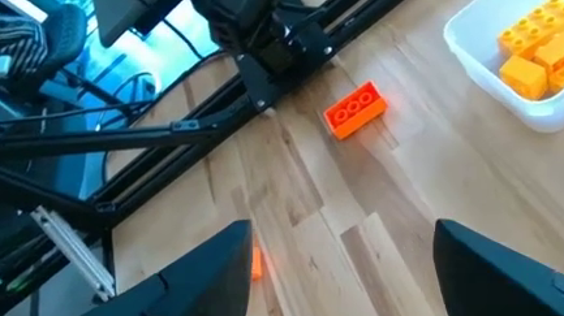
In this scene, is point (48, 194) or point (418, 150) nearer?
point (418, 150)

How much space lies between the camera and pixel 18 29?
1797 millimetres

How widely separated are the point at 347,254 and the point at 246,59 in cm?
31.7

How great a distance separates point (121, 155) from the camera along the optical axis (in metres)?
0.716

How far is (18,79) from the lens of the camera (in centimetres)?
169.9

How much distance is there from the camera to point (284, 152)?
51.6 cm

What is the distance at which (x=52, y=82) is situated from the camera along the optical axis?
192.0cm

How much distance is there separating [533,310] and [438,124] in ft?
1.227

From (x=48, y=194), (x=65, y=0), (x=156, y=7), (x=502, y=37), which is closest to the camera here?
(x=502, y=37)

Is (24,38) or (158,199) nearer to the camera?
(158,199)

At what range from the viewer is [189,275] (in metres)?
0.074

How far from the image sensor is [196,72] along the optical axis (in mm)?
706

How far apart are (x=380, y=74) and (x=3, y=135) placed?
1.437ft

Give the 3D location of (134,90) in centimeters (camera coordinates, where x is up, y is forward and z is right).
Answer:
(37.9, 242.7, -81.9)

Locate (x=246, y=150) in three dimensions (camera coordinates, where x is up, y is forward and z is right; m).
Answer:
(0.010, 0.556, -0.045)

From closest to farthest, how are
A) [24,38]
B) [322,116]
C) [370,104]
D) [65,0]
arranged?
[370,104], [322,116], [24,38], [65,0]

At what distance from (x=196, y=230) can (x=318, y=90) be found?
236 millimetres

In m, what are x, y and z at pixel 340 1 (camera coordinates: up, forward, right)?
(0.204, 0.552, 0.077)

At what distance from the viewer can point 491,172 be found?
36.3cm

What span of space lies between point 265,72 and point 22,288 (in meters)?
0.521

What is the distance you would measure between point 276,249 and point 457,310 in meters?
0.378

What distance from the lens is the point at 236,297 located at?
0.290 ft

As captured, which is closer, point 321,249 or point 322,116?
point 321,249
